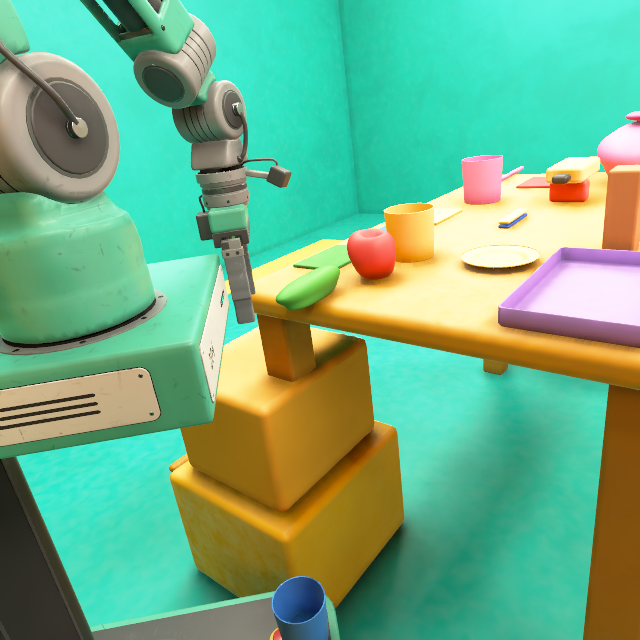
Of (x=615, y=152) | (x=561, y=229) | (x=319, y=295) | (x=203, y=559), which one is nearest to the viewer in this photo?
(x=319, y=295)

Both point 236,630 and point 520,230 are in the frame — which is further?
point 520,230

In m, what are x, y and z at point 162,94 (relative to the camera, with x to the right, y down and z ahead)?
(-0.184, -0.263, 0.599)

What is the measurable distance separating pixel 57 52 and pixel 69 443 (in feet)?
10.658

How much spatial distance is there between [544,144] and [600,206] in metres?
3.248

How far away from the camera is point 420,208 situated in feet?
3.490

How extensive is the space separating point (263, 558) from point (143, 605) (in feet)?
1.404

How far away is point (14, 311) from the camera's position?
42.9 centimetres

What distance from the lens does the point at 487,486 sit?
4.969 feet

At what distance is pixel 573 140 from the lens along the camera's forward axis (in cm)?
395.6

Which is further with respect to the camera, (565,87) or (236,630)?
(565,87)

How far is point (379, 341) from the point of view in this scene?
251.2cm

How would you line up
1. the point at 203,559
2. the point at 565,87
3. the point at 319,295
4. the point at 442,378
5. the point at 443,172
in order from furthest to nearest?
the point at 443,172 > the point at 565,87 > the point at 442,378 > the point at 203,559 > the point at 319,295

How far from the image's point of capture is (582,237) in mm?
1038

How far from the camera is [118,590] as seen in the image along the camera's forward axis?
1337 millimetres

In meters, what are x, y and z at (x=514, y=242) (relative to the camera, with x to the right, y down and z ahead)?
(0.404, -0.161, 1.065)

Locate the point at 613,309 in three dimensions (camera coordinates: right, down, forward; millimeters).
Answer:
(403, -14, 705)

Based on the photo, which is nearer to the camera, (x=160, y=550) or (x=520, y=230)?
(x=520, y=230)

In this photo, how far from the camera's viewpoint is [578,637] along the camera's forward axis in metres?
1.077

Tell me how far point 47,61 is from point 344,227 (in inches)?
181.13

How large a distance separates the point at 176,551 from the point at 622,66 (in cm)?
411.3

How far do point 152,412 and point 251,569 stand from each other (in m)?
0.865

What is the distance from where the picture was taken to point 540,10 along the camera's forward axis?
12.381 ft
